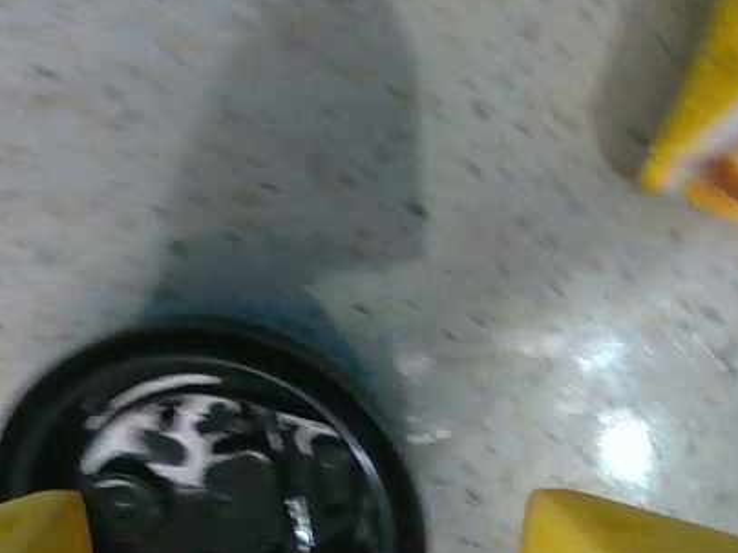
the spot at pixel (x=563, y=449) vs the spot at pixel (x=192, y=31), which is further away -> the spot at pixel (x=563, y=449)
Is the spot at pixel (x=669, y=81) in excess of 29cm from the lens? Return a boolean. -> false
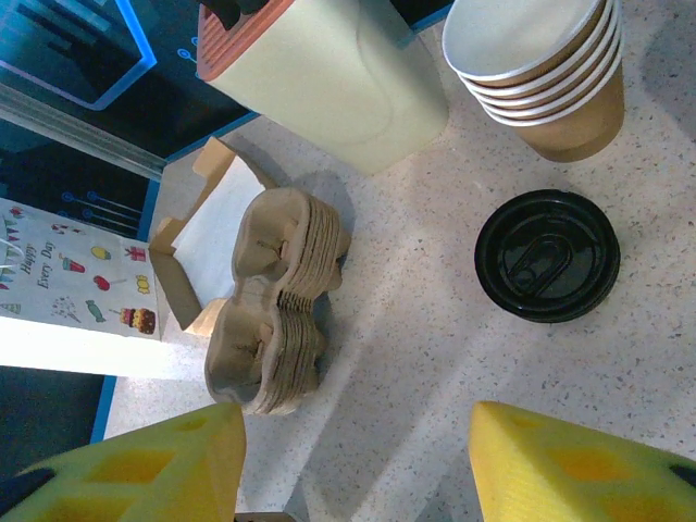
the spot at pixel (x=674, y=283) vs the spot at pixel (x=146, y=128), which is further away -> the spot at pixel (x=146, y=128)
Is the spot at pixel (x=189, y=492) in excess of 9.7cm from the lens? Return a boolean. -> false
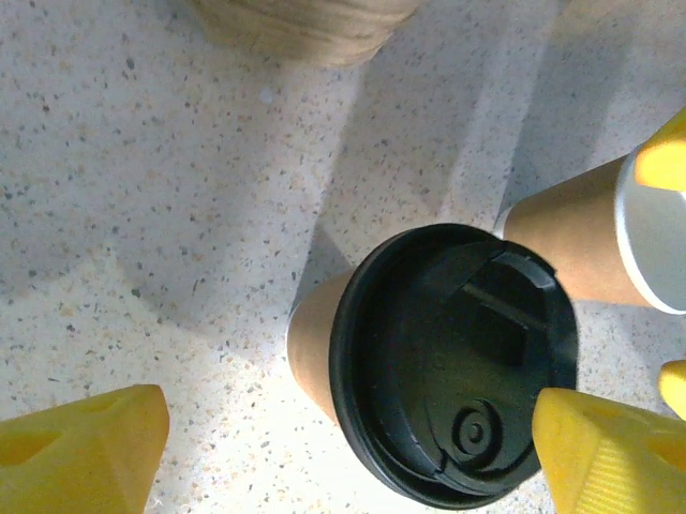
the spot at pixel (x=371, y=459) vs the spot at pixel (x=177, y=368), which is further away -> the spot at pixel (x=177, y=368)
Is the spot at pixel (x=433, y=315) in excess of 30cm from the lens? Return a boolean. -> false
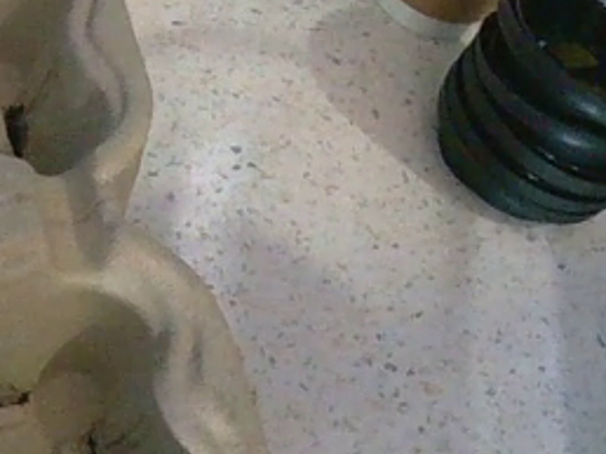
the spot at pixel (x=106, y=321) vs the spot at pixel (x=543, y=62), which is further away -> the spot at pixel (x=543, y=62)
Is the spot at pixel (x=130, y=29) in excess of 40cm from the lens? Return a boolean. -> false
